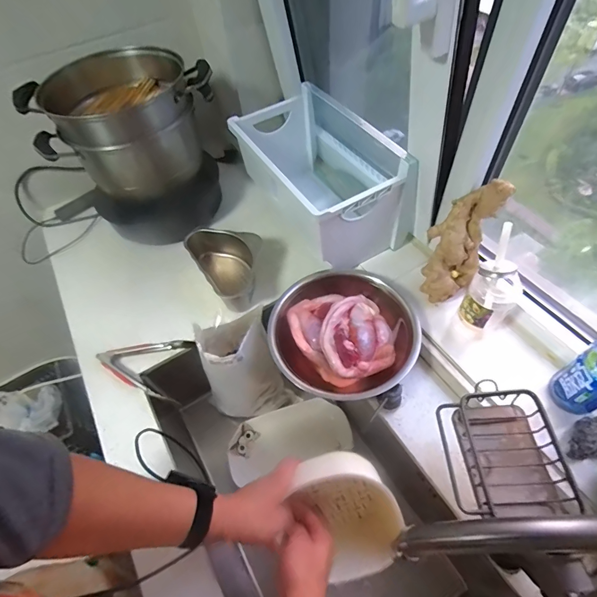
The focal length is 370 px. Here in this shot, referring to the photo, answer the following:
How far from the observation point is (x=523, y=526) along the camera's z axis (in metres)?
0.267

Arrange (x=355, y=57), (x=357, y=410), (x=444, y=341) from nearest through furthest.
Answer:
(x=444, y=341), (x=357, y=410), (x=355, y=57)

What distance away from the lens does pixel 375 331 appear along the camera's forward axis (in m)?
0.662

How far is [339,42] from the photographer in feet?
2.843

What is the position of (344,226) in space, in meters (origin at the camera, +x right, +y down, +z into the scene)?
(0.083, -0.131, 0.663)

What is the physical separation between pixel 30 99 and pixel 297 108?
1.768 ft

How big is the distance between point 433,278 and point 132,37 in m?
0.941

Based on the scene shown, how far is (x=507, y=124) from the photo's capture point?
1.773ft

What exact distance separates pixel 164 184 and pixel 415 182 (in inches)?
28.46

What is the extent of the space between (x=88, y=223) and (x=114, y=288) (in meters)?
0.265

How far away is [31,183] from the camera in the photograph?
0.940 m

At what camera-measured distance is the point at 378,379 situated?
648mm

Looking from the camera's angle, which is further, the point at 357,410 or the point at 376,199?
the point at 357,410

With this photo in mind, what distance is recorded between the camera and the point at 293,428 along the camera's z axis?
2.748ft

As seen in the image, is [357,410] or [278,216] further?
[278,216]

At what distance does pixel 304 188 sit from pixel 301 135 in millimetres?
137

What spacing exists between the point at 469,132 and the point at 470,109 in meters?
0.037

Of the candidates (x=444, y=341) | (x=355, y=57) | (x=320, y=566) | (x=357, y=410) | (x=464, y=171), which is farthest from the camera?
(x=355, y=57)

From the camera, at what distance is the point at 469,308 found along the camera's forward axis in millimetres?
623

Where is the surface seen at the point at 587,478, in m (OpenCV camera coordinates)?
(0.417, 0.260, 0.531)

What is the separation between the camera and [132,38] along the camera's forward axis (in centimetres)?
92.0

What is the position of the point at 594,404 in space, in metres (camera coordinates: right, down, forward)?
(0.432, 0.154, 0.537)

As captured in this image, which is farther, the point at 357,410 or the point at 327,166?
the point at 327,166
